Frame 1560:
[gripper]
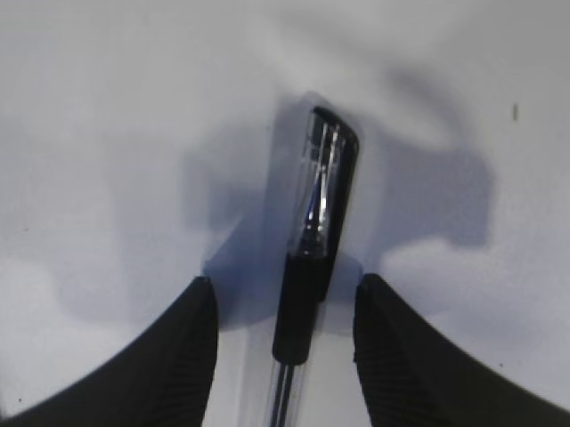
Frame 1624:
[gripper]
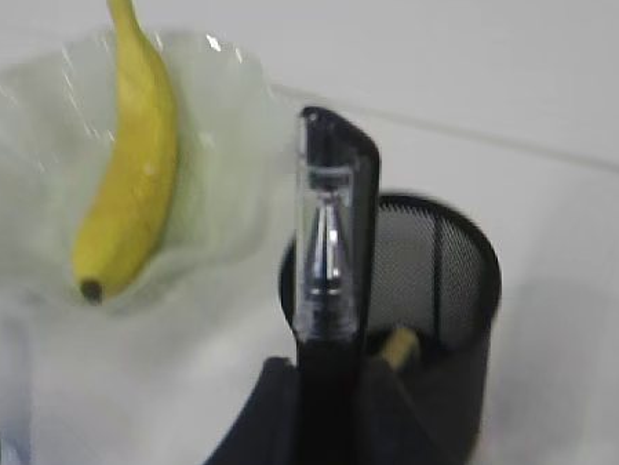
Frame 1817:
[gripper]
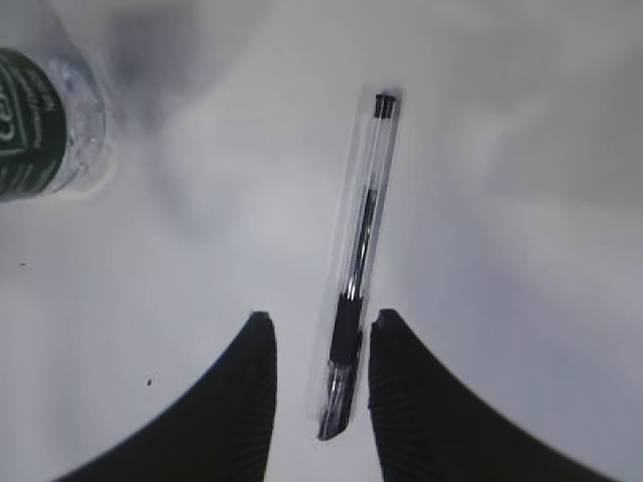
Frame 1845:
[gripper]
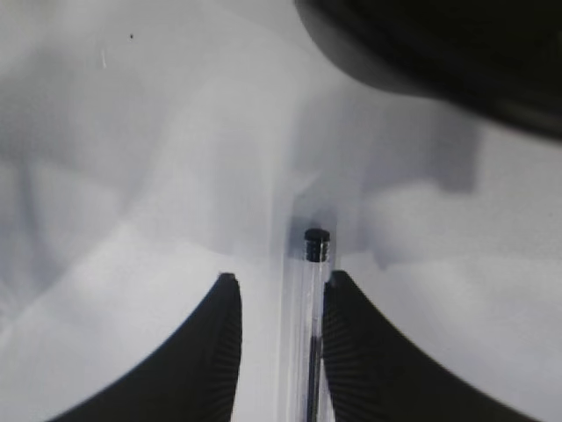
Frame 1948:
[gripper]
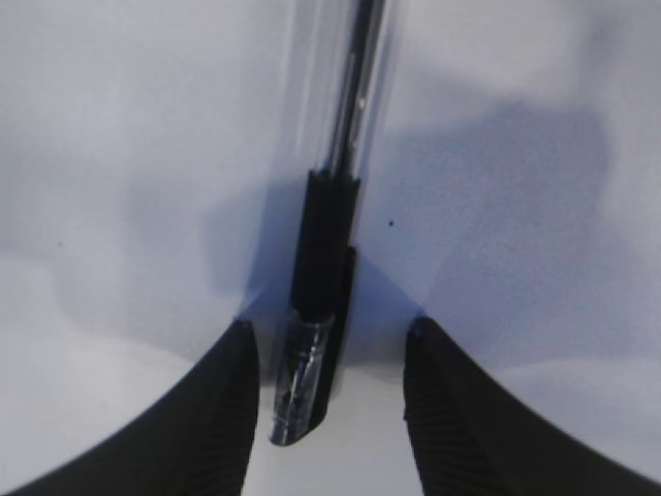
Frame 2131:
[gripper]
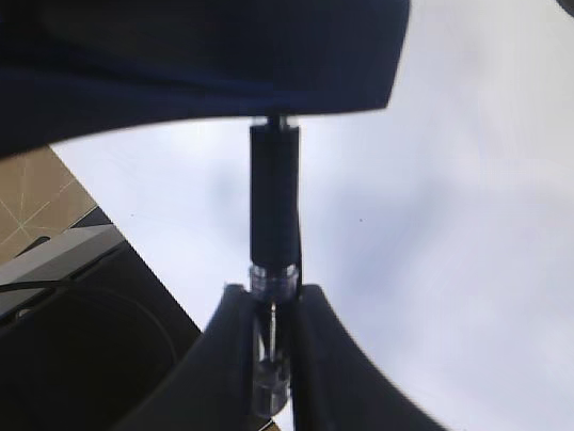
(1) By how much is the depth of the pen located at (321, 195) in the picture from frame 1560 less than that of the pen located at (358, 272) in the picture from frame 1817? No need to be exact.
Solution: 102mm
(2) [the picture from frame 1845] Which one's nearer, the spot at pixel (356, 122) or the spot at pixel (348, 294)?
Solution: the spot at pixel (348, 294)
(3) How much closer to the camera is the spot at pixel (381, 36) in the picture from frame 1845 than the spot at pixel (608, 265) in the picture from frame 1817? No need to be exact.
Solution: 69mm
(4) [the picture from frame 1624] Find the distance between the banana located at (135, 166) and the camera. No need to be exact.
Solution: roughly 412mm
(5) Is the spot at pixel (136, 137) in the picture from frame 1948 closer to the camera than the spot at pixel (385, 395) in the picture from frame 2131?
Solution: no
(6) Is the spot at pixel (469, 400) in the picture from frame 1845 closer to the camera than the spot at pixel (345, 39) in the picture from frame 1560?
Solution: yes
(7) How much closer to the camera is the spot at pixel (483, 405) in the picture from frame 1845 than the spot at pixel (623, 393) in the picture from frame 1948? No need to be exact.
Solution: 66mm
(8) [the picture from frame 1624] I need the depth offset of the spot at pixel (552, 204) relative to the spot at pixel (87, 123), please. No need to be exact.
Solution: roughly -81mm
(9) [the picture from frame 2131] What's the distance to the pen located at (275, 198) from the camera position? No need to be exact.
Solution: roughly 100mm
